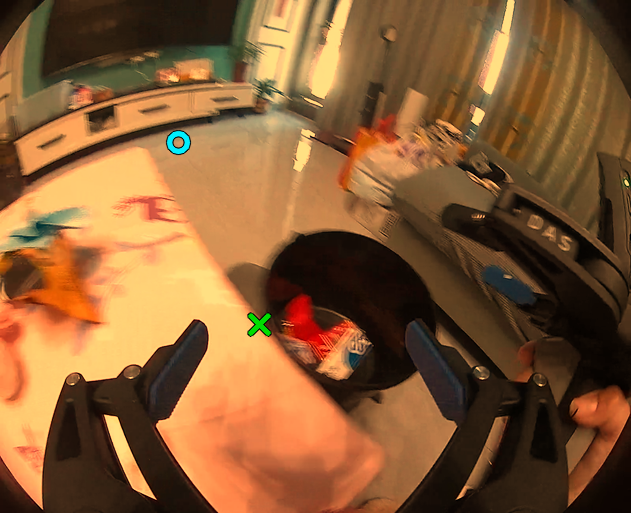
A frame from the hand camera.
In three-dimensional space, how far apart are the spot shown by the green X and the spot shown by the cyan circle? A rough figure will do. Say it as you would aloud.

one thousand six hundred eighty-five millimetres

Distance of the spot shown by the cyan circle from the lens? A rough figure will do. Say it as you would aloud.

one thousand four hundred four millimetres

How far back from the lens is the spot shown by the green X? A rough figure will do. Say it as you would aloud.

two hundred twenty-eight millimetres

